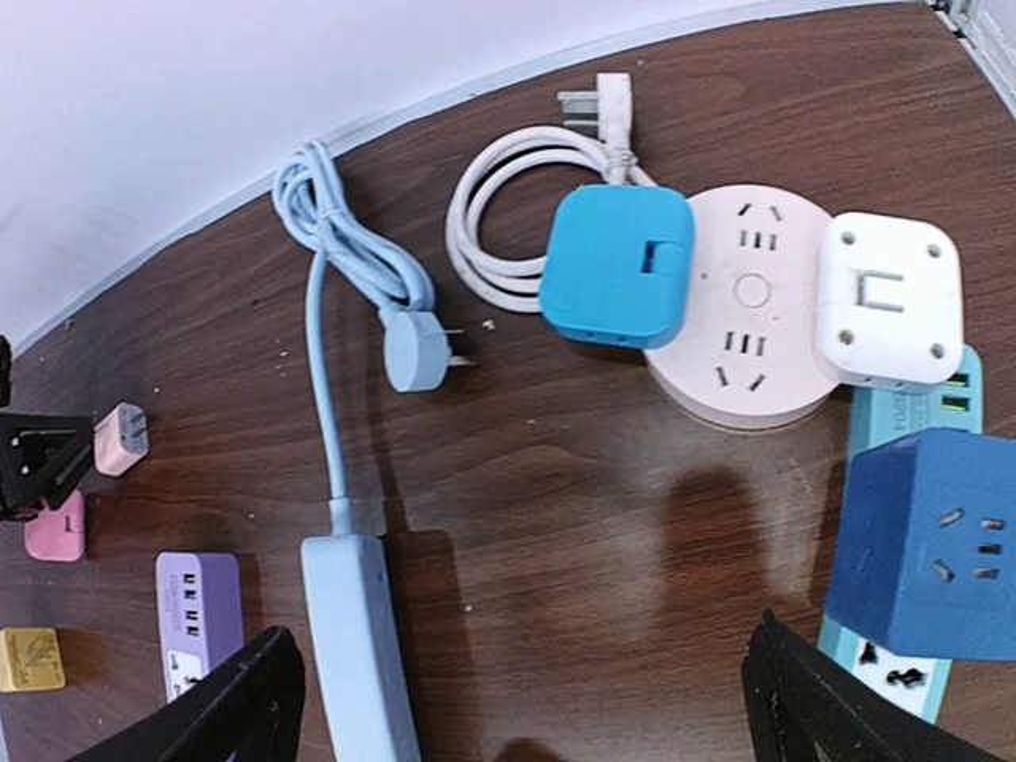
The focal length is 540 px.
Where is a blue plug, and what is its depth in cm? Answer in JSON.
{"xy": [623, 238], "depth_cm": 20.3}
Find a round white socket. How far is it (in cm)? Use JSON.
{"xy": [738, 365], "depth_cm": 19.0}
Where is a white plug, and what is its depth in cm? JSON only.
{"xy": [891, 289], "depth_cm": 16.0}
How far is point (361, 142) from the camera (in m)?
0.34
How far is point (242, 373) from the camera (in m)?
0.32
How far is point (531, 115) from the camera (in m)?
0.29
